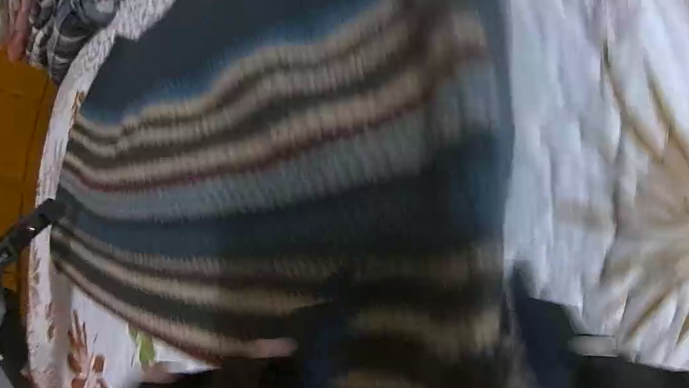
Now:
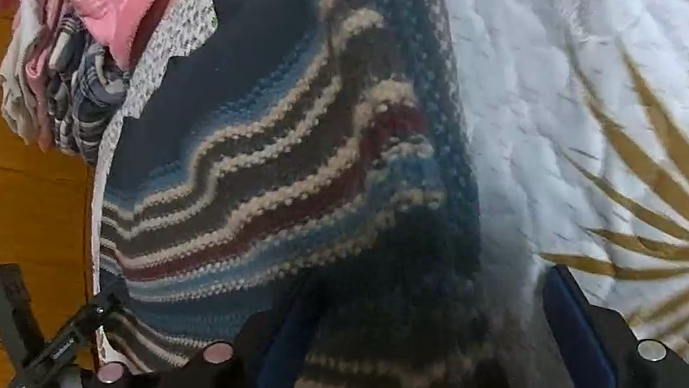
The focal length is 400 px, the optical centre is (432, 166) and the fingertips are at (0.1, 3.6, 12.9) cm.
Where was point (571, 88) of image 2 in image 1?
[601, 82]
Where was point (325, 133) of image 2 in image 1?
[380, 78]
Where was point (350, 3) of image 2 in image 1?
out of view
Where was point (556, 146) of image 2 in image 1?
[581, 124]
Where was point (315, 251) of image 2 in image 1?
[347, 182]
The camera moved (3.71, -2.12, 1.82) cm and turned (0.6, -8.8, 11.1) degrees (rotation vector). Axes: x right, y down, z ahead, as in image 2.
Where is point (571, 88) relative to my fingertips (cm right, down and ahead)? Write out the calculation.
Match in image 1: (601, 82)
Lens distortion: too large to triangulate
Depth by eye ≈ 11.5 cm
Right of the camera ≈ 4.2 cm
Down from the camera ≈ -2.4 cm
Offset = (right, down, depth) − fingertips = (4.2, -2.4, 11.5) − (0.1, 3.6, 12.9) = (4.1, -6.0, -1.4) cm
Would the fingertips close on that exact spot? no
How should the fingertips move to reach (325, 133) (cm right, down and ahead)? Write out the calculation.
Match in image 1: (380, 78)
Lens distortion: small
Without the rotation = (380, 78) rotated by (-0.6, 8.8, -11.1) degrees = (426, 89)
Parallax in x = 426 − 325 = 101 px
Pixels from centre = 426 − 432 = -6 px
Depth = (focal length × move right − pixels from centre × move ahead) / parallax = (400 × 3.71 − (-6) × 1.82) / 101 = (1484 − (-10.92)) / 101 = 1494.92 / 101 = 14.8 cm
Right of the camera ≈ -4.1 cm
Down from the camera ≈ -1.3 cm
Offset = (right, down, depth) − fingertips = (-4.1, -1.3, 14.8) − (0.1, 3.6, 12.9) = (-4.2, -4.9, 1.9) cm
Would the fingertips close on that exact spot? no
